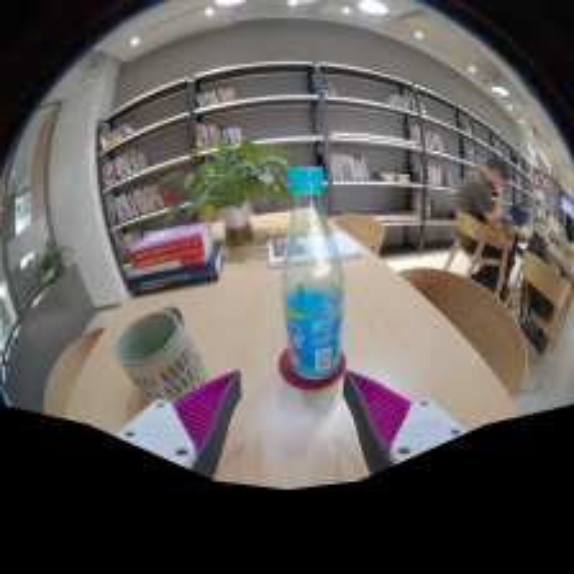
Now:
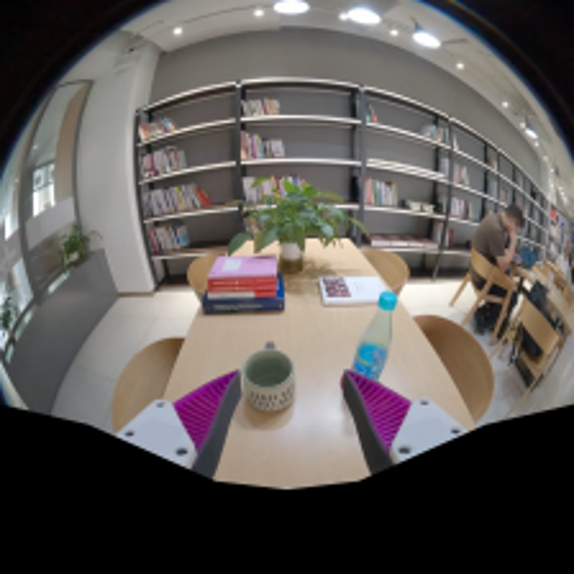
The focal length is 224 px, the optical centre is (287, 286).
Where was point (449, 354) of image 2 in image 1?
[453, 316]
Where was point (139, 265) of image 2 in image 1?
[111, 275]
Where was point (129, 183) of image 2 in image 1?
[94, 193]
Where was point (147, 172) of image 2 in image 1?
[110, 180]
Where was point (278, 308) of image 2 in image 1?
[210, 277]
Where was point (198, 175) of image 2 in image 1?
[158, 175]
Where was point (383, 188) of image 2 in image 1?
[351, 162]
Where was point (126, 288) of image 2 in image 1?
[102, 301]
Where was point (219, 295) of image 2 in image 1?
[144, 271]
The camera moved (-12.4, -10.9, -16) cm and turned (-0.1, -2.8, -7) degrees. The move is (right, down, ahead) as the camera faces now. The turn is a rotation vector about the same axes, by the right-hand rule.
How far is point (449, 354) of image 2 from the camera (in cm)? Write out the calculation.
In image 1: (453, 316)
Lens distortion: too large to triangulate
Estimated depth ~ 60.7 cm
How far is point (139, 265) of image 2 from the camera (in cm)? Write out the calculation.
In image 1: (111, 275)
Lens distortion: too large to triangulate
Estimated depth ~ 198.6 cm
